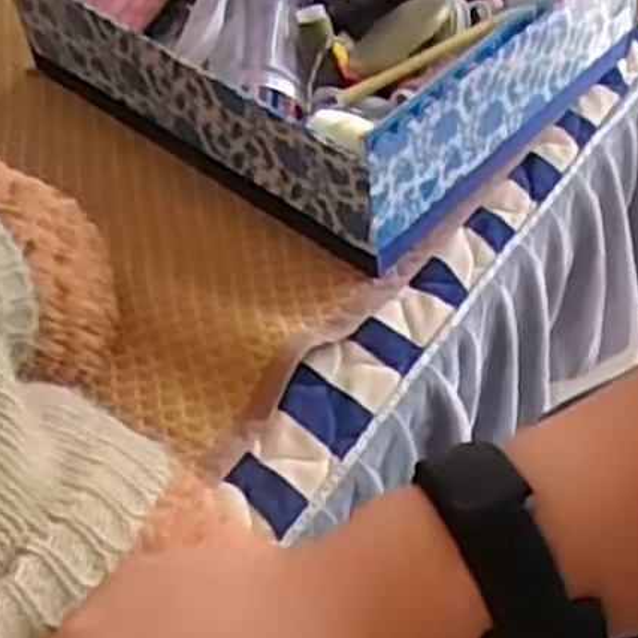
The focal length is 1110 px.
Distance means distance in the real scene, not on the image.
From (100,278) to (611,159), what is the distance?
318 millimetres

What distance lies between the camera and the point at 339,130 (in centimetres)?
54.7

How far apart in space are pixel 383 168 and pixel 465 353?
11.2 centimetres

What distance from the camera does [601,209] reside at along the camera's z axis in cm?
66.1

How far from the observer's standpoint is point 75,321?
0.507m

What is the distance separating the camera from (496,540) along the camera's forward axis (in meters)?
0.285

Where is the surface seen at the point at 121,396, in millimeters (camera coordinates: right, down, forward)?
(-92, 36, 533)

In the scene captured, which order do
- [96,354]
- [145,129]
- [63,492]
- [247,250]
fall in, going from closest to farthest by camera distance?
[63,492] < [96,354] < [247,250] < [145,129]

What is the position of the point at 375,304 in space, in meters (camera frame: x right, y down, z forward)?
(0.029, -0.008, 0.562)

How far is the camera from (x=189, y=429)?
519 mm

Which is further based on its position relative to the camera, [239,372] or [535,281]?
[535,281]

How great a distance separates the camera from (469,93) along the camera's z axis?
554mm

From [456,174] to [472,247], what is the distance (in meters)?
0.041

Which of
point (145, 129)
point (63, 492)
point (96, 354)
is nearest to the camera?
point (63, 492)

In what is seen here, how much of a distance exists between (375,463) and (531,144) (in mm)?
218

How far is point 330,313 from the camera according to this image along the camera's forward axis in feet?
1.822

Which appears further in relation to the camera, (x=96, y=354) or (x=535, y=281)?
(x=535, y=281)

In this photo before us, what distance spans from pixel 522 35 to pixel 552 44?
0.037 metres

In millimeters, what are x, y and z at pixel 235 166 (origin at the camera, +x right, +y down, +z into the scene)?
(-45, -82, 600)

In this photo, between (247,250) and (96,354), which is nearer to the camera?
(96,354)

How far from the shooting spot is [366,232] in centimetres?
55.4

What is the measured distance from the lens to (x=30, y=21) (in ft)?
2.163

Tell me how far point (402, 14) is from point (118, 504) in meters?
0.362
